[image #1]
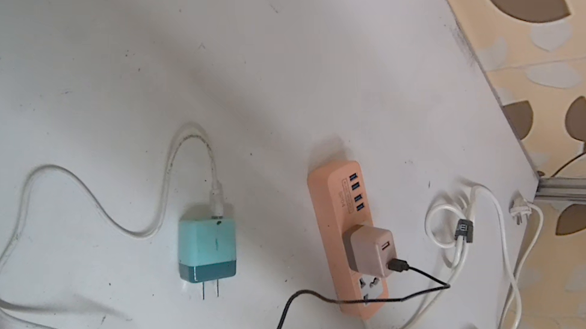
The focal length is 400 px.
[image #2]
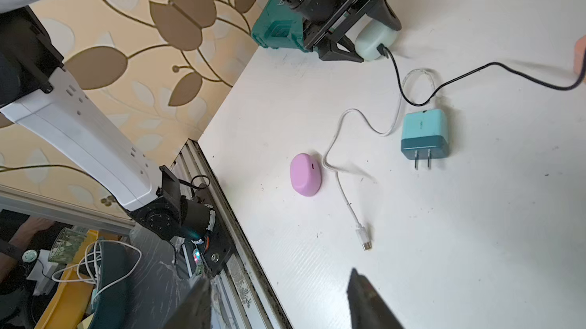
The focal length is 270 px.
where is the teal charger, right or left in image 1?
left
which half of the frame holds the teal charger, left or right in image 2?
right
